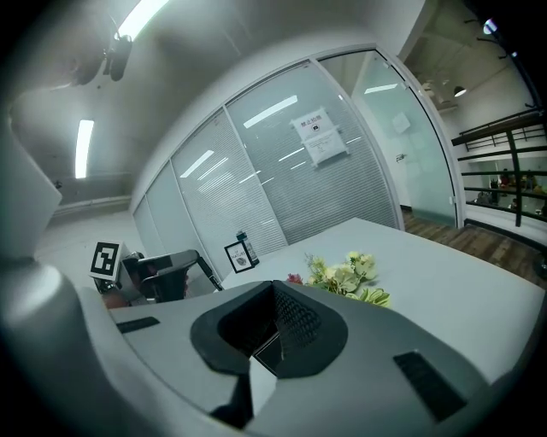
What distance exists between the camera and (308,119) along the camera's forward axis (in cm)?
98.6

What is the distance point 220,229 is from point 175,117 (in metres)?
1.962

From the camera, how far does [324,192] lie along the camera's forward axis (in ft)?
3.562

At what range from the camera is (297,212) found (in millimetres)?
1186

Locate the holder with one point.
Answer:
(267, 354)

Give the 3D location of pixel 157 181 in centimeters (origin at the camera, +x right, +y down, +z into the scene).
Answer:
(-200.2, -63.9, 174.7)

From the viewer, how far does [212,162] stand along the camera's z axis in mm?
1355

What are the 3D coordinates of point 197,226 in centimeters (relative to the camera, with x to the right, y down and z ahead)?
(-100.8, 11.3, 158.0)

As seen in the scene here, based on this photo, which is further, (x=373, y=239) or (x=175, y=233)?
(x=175, y=233)

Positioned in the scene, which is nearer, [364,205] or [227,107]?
[364,205]

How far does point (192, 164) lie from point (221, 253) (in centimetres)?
122.4

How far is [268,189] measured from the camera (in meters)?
1.222

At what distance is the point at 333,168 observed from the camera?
40.33 inches

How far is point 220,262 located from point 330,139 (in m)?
1.843

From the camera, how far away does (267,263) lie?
0.801 m

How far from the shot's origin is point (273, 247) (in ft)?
4.263

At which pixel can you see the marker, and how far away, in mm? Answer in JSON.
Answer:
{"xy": [209, 274], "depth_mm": 219}

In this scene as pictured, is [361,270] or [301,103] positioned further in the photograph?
[301,103]

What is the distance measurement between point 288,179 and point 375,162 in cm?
81.0
